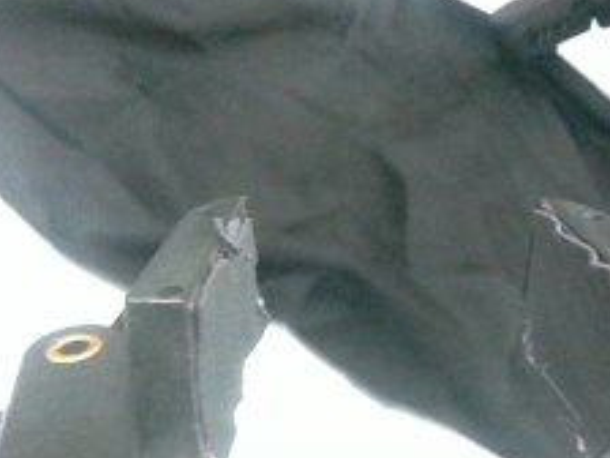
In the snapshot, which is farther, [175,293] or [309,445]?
[309,445]

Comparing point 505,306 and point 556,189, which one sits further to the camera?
point 556,189

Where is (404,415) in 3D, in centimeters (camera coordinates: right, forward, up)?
(3.0, 17.5, -5.6)

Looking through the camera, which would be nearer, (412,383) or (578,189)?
(412,383)

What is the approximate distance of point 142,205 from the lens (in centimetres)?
18.8

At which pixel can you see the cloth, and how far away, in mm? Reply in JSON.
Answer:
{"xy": [333, 170], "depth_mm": 217}

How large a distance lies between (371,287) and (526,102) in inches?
5.36

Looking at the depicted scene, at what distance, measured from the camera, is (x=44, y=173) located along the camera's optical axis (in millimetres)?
185

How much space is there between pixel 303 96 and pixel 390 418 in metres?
0.125

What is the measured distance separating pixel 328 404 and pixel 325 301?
0.032 metres

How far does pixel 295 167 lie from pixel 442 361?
0.084 meters

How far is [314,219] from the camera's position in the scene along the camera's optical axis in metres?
0.203

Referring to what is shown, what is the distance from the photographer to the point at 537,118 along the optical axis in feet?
0.869

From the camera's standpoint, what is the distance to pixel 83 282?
172 mm

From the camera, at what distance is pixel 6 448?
5.7 cm

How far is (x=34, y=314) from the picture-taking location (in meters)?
0.164

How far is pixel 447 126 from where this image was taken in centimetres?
24.7

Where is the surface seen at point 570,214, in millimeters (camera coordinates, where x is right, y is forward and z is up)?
(42, 92, 2)
